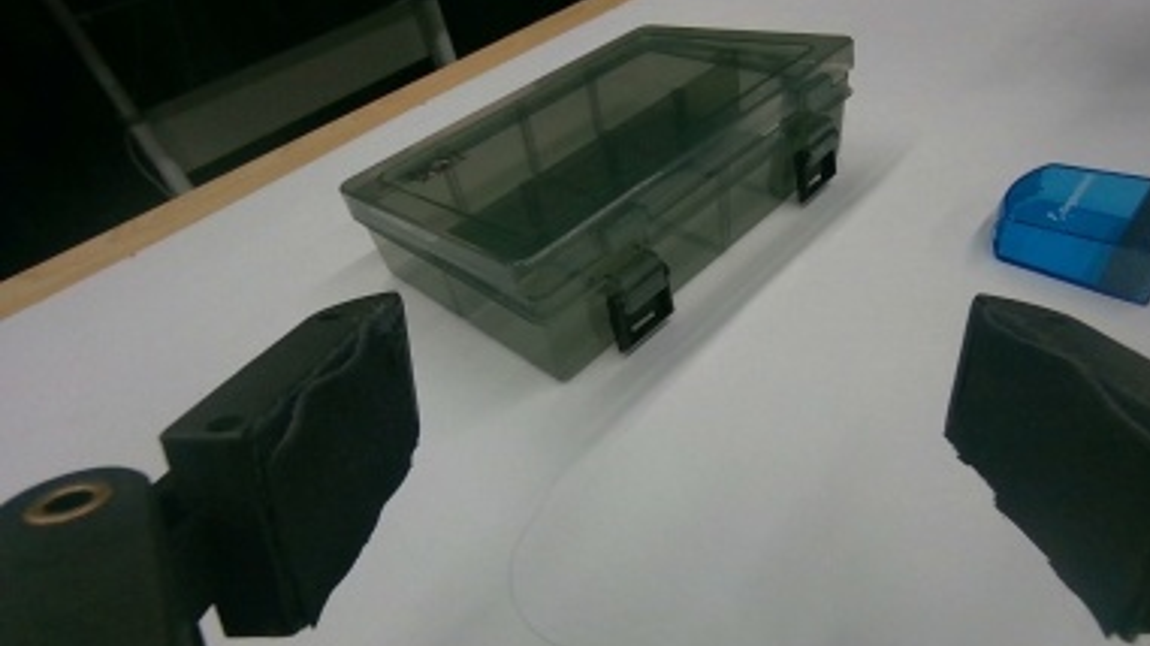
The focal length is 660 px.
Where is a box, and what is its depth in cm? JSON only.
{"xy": [562, 206], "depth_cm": 28.9}
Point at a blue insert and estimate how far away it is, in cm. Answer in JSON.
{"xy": [1091, 227], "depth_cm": 23.4}
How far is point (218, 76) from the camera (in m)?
1.489
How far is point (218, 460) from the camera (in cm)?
6.4
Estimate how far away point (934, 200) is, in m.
0.294
